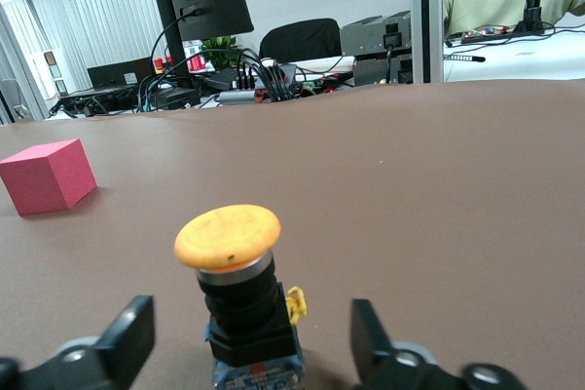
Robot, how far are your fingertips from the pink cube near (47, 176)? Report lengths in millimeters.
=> 308
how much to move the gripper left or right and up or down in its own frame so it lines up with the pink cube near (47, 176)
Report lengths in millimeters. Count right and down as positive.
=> [-218, -47]
